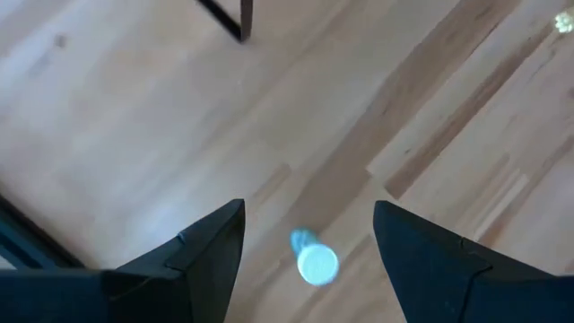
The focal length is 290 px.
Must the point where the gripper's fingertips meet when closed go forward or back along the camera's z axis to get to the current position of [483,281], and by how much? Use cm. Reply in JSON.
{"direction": "back", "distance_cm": 5.3}

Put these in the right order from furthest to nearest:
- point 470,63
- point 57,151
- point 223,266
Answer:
point 470,63
point 57,151
point 223,266

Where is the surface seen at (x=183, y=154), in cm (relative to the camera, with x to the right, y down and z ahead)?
(-8.7, -0.8, 24.0)

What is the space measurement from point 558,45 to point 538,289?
361 millimetres

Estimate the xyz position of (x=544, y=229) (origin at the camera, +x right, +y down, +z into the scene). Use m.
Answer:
(0.258, 0.066, 0.290)

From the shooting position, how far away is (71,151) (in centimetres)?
22.8

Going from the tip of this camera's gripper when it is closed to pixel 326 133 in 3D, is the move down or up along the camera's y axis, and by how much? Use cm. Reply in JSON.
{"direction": "up", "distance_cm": 4.6}

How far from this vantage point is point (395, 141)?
0.873 ft

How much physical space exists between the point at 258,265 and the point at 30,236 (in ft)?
0.576

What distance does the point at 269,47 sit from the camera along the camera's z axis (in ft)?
0.814

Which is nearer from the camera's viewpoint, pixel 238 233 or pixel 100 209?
pixel 238 233

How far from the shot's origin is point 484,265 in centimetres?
6.2

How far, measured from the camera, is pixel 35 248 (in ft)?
0.708

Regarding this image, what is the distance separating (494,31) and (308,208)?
0.815ft

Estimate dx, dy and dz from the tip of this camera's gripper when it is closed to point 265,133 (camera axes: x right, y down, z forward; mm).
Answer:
(-31, -46, 140)

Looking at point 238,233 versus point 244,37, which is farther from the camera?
point 244,37

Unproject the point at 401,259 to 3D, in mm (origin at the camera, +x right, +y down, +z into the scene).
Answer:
(34, 29, 87)

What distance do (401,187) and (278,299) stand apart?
0.490 ft

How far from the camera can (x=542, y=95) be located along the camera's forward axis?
0.286 m

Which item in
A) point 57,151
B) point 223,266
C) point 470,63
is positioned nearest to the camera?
point 223,266

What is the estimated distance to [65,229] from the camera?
0.748 ft

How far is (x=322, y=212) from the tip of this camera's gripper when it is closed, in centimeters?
15.2

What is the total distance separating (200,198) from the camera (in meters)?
0.243

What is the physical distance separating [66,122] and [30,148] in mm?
33

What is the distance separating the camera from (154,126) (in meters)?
0.236

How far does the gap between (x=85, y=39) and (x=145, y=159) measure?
10.4 centimetres

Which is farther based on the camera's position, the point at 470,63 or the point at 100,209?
the point at 470,63
